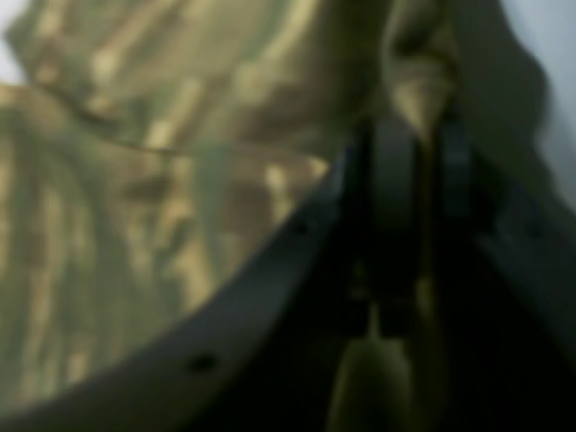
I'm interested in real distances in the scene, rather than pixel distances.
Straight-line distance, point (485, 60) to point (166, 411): 101 millimetres.
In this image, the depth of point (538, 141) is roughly 110 millimetres.
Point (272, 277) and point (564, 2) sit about 91 millimetres from each other.
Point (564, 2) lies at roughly 106 millimetres from the camera.
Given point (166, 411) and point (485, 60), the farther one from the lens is point (485, 60).
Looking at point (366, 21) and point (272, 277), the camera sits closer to point (272, 277).
